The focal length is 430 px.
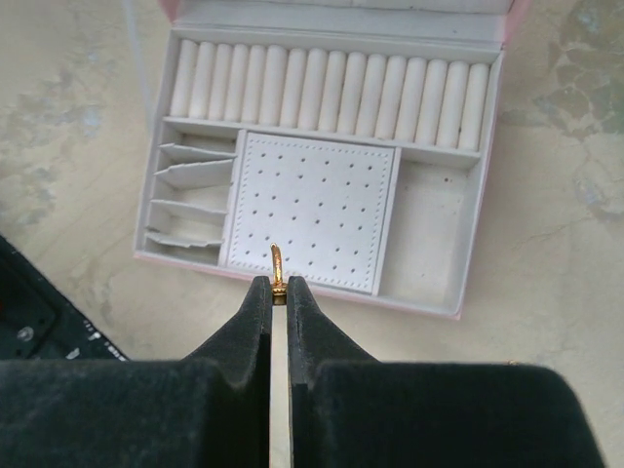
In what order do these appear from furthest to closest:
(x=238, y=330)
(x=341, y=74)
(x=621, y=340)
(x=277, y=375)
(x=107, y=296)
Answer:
(x=107, y=296) > (x=621, y=340) > (x=341, y=74) > (x=238, y=330) > (x=277, y=375)

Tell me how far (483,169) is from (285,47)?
0.16m

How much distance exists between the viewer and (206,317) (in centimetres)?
37.3

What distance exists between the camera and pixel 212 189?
319 mm

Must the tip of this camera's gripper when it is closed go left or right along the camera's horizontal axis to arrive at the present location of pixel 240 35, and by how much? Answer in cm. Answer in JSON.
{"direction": "left", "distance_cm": 3.9}

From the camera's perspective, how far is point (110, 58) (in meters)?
0.39

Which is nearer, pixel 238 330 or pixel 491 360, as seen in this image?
pixel 238 330

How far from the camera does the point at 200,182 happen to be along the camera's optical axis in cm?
31.4

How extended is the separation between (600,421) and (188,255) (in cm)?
33.2

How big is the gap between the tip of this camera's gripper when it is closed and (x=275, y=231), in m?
0.14

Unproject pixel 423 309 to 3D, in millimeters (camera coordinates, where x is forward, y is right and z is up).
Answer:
(265, 68, -47)

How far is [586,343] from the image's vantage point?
33.0 cm

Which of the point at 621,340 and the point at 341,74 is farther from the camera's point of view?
the point at 621,340

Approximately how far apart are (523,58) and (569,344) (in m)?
0.22

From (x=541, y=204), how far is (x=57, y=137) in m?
0.44

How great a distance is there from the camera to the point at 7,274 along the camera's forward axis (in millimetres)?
392

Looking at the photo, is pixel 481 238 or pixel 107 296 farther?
pixel 107 296

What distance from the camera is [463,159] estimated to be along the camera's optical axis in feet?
0.92

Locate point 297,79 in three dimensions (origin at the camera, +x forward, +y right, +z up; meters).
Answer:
(0.297, -0.010, 0.108)

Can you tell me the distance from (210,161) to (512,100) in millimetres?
239

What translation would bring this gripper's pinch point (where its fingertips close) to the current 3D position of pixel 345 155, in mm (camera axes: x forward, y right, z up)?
(137, 33, 70)

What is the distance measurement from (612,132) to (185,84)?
1.052ft

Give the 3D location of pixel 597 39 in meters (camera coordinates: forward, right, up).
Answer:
(0.335, 0.215, 0.147)

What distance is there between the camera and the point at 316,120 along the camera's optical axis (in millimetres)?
295

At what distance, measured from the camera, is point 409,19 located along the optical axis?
0.28 meters

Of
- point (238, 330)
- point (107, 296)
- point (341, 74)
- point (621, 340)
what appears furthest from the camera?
point (107, 296)

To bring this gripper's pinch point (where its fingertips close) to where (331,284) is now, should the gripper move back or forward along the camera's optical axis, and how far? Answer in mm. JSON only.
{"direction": "forward", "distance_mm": 133}
